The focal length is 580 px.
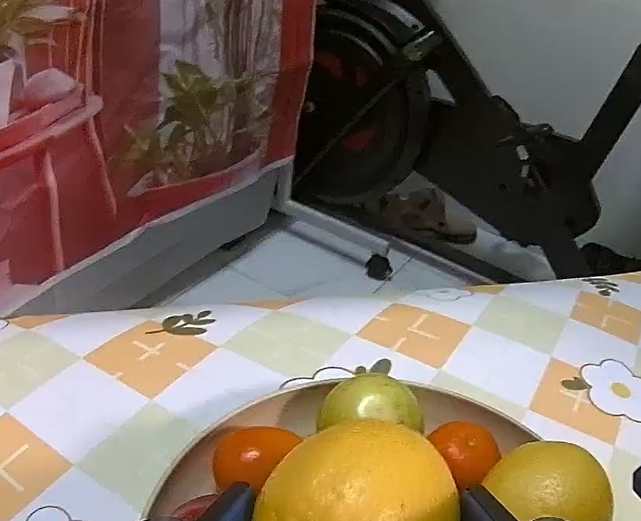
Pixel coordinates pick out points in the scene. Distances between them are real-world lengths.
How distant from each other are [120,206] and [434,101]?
0.665 metres

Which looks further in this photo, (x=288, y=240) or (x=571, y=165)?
(x=288, y=240)

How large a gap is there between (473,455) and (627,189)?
1.233 m

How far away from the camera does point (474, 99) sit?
109.4cm

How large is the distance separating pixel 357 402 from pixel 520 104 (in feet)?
4.063

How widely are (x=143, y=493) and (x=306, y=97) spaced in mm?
1143

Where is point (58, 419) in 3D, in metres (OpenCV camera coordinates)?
(-0.133, 0.075, 0.262)

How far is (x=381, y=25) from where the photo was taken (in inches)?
44.04

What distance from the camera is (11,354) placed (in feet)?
0.975

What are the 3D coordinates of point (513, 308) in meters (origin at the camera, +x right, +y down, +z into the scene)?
(0.134, 0.031, 0.385)

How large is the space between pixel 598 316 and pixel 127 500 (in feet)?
1.099

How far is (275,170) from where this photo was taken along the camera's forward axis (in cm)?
127.4

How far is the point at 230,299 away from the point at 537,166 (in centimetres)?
66.1

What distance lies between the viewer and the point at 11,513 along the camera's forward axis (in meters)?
0.212

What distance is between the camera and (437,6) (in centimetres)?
132.1

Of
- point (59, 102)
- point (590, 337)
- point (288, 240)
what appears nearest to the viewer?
point (590, 337)

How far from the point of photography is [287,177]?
4.257 ft

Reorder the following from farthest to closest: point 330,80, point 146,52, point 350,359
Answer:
1. point 330,80
2. point 146,52
3. point 350,359

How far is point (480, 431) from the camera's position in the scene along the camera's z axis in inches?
9.47

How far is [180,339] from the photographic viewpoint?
1.062ft

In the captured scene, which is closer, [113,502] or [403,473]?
[403,473]

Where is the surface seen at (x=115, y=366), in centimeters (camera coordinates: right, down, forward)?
(-11.3, 5.4, 29.9)
